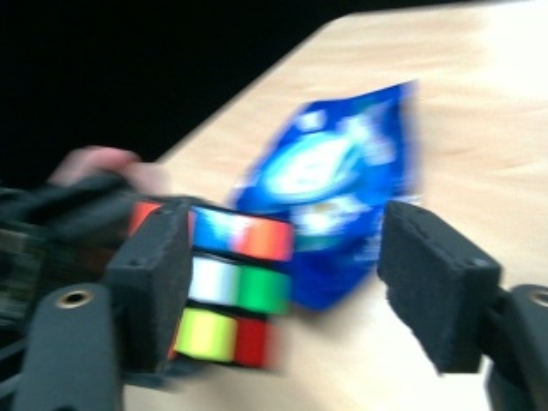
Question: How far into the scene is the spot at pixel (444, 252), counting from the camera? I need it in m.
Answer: 0.071 metres

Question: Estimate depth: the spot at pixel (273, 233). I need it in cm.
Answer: 13.7 centimetres

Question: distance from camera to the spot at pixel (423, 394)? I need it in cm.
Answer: 20.7 centimetres

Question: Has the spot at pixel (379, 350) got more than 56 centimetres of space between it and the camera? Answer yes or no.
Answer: No

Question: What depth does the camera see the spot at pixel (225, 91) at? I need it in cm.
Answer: 123.0 centimetres

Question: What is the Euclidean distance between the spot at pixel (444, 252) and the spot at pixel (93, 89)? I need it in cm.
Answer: 110.1 centimetres

